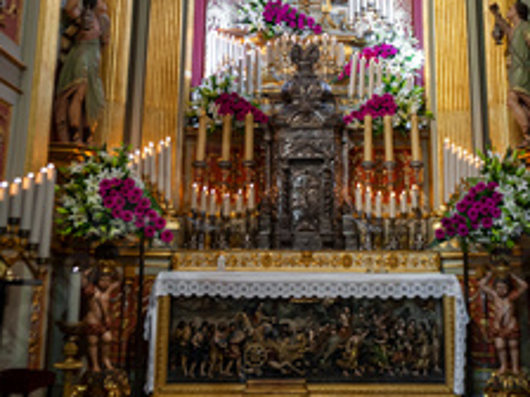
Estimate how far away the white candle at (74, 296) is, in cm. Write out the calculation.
Edge pixels: (76, 266), (72, 326)
Physical size ~ 39.9 cm
Size in pixels = sqrt((76 - 72)**2 + (326 - 266)**2) = 60 px
Focal length ~ 790 px
Depth = focal length * physical size / size in pixels = 790 * 39.9 / 60 = 525.4 cm
